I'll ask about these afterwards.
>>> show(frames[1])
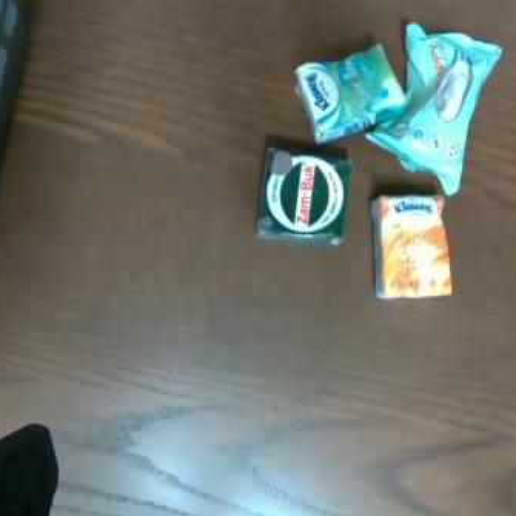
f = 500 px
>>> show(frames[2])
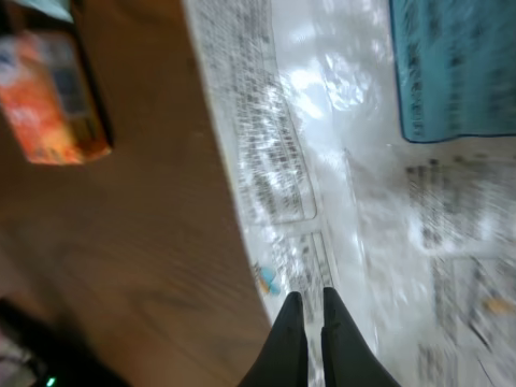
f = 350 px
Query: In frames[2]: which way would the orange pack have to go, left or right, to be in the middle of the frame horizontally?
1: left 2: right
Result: 2
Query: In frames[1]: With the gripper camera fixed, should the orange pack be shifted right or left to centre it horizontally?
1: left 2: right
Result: 1
